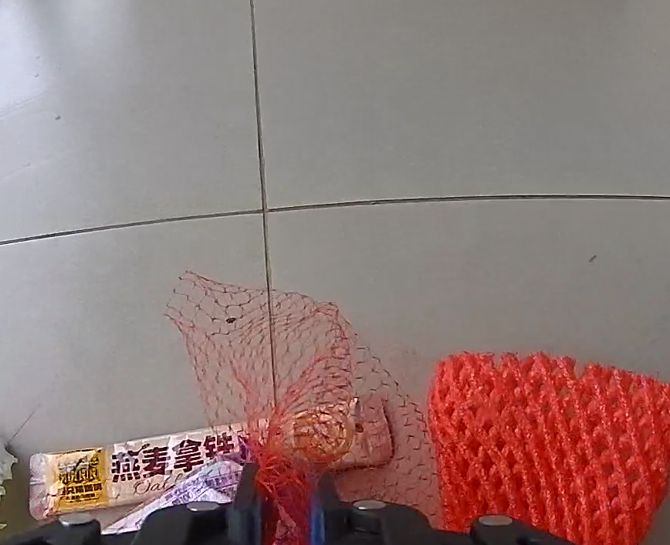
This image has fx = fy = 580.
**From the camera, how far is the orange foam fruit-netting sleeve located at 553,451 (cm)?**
17.7 cm

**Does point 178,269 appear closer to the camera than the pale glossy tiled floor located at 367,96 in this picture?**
yes

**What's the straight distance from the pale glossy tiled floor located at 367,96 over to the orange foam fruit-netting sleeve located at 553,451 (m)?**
0.241 m

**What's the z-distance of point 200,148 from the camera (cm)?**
31.4 cm

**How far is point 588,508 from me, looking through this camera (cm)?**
17.0 cm

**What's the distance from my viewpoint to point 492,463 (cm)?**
18.5 cm

